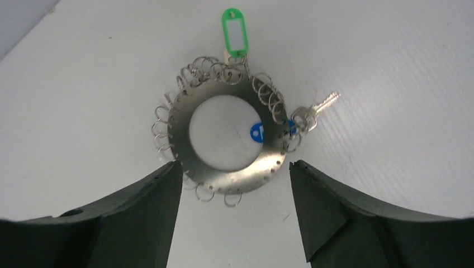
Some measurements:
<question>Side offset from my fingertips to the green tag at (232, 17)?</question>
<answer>Left 0.004 m.</answer>
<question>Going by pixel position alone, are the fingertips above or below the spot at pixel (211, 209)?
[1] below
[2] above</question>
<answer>[2] above</answer>
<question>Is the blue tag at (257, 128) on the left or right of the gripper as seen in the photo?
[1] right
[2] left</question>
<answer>[1] right</answer>
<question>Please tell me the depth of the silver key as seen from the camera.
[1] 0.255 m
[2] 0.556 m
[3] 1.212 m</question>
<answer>[1] 0.255 m</answer>
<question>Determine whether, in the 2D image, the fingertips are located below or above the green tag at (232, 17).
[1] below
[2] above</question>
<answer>[1] below</answer>
